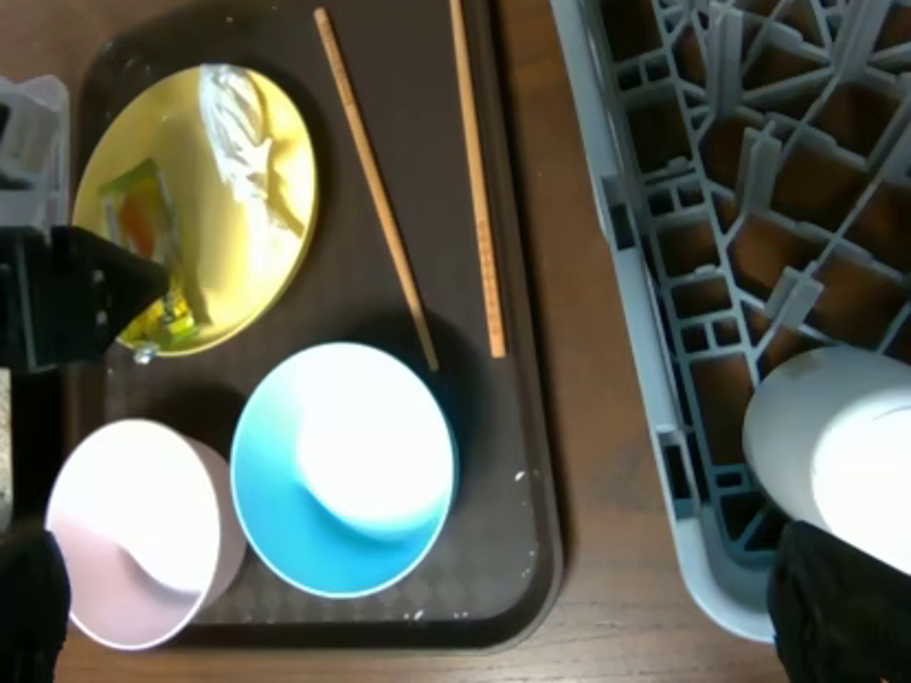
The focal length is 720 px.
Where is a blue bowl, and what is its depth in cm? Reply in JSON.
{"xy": [345, 464], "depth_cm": 38.2}
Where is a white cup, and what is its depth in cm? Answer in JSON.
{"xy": [890, 462], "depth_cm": 20.7}
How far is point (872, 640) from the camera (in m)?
0.072
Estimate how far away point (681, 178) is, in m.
0.330
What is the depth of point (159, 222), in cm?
45.4
